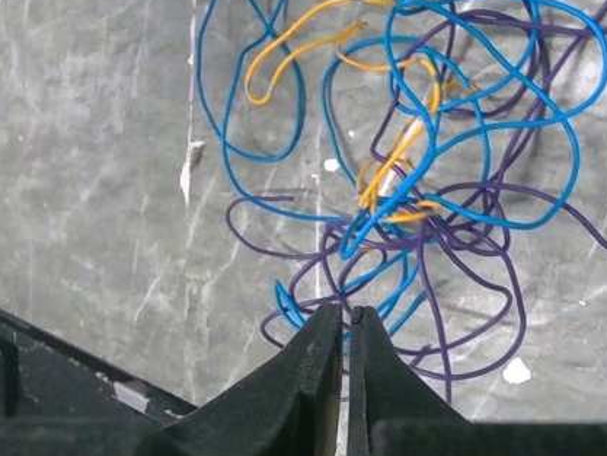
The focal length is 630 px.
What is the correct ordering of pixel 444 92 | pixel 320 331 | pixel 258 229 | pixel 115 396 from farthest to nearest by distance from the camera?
pixel 115 396 > pixel 258 229 > pixel 444 92 > pixel 320 331

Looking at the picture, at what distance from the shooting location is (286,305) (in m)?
0.274

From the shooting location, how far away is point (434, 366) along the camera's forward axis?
9.32 inches

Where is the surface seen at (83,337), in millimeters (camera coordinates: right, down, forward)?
(-128, 64, 386)

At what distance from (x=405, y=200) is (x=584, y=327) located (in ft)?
0.244

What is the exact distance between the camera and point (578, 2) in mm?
188

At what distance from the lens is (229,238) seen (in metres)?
0.298

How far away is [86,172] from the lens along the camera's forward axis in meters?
0.362

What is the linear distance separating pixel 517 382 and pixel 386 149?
98 millimetres

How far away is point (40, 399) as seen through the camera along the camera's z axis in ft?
1.392

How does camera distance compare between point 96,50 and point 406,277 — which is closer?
point 406,277

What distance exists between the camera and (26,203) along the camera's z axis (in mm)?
406

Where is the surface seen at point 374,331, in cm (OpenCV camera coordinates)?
(1.4, 1.9, 11.7)

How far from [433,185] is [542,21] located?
67 millimetres

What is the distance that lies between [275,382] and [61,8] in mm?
324

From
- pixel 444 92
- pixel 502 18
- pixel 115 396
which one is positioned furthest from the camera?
pixel 115 396

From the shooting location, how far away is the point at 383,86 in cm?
23.6

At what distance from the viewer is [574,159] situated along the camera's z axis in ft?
0.605

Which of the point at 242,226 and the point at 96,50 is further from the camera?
the point at 96,50

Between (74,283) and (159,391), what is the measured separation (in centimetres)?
8.6

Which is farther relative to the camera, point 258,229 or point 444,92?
point 258,229

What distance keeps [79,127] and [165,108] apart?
72 mm

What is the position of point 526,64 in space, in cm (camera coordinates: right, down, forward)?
(7.3, -5.4, 20.1)
